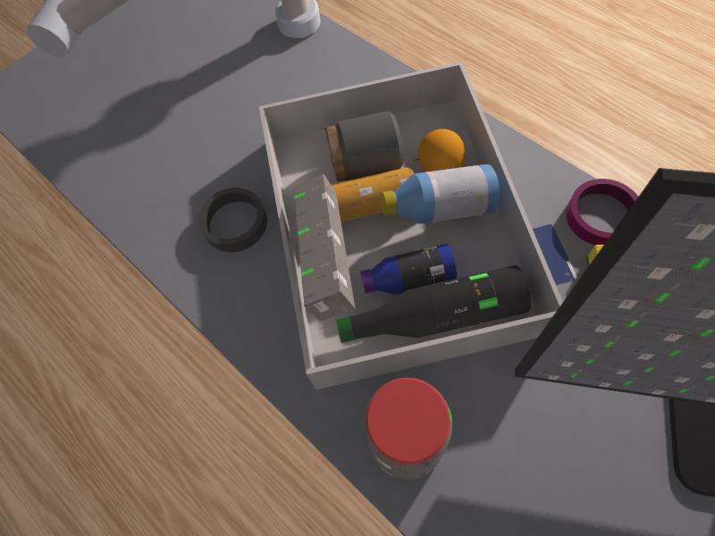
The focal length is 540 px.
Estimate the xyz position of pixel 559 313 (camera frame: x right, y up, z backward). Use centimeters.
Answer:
(15.6, -3.5, -41.6)

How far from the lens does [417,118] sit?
32.69 inches

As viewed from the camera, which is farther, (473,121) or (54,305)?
(54,305)

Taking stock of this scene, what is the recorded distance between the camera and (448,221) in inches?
29.45

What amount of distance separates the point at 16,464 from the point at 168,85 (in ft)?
3.77

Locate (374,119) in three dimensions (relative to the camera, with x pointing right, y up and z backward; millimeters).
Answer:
(23, 202, -732)

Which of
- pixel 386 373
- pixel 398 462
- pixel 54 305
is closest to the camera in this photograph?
pixel 398 462

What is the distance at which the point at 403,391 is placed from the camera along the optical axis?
0.51 metres

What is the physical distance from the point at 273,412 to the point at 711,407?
3.502 feet

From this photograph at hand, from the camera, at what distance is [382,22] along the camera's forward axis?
2048mm

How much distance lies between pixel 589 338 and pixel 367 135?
40.6 centimetres

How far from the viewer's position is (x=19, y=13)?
7.332ft

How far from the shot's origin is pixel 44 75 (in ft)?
3.08

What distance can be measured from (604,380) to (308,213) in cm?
37.4

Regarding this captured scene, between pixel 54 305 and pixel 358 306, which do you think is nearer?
pixel 358 306

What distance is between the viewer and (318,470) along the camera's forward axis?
4.492 feet

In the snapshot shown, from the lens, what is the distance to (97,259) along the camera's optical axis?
1.69m
